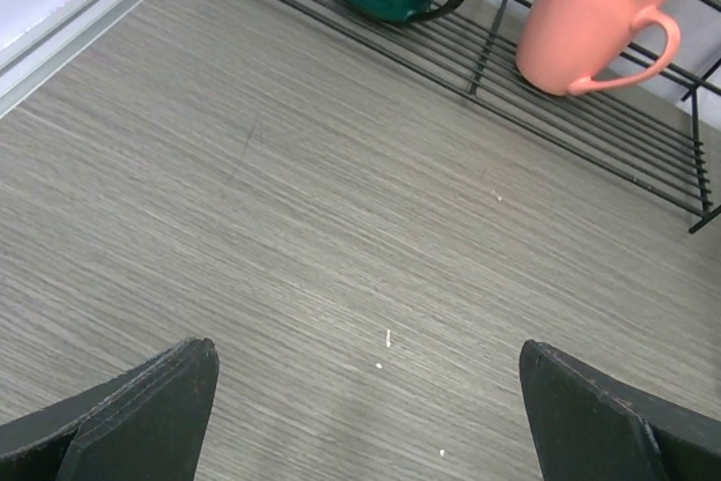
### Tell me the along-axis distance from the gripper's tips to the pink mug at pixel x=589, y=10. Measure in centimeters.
29.1 cm.

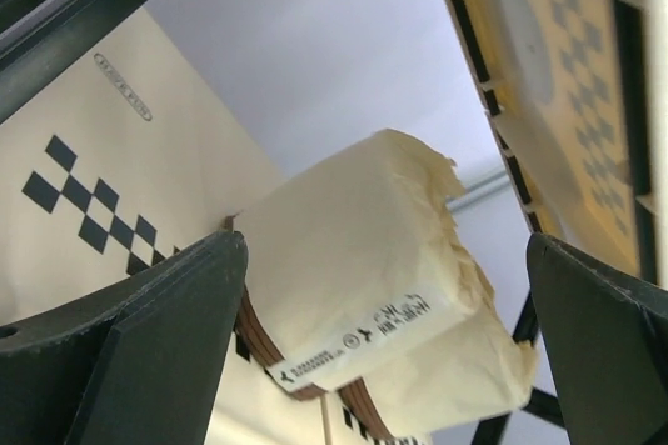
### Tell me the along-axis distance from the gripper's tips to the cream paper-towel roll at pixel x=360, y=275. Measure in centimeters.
3.9 cm.

